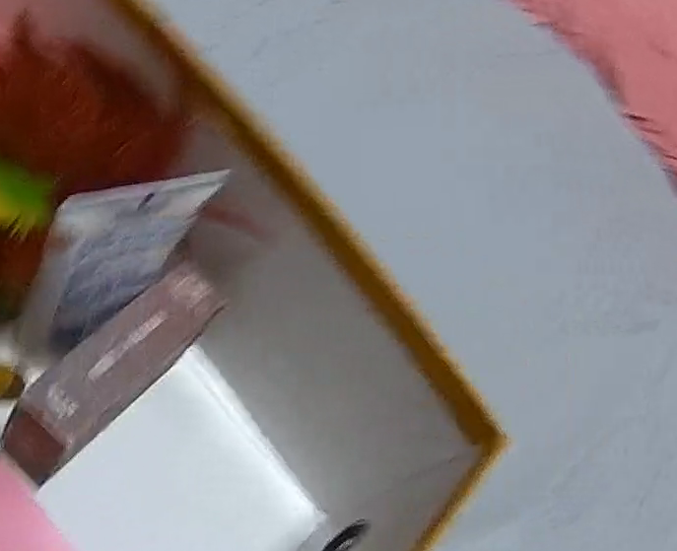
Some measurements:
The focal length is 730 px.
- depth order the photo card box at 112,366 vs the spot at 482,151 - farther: the spot at 482,151
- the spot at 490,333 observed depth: 482 mm
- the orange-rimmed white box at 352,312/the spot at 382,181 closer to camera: the orange-rimmed white box at 352,312
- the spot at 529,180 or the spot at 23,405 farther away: the spot at 529,180
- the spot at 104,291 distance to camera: 253 mm
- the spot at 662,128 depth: 859 mm
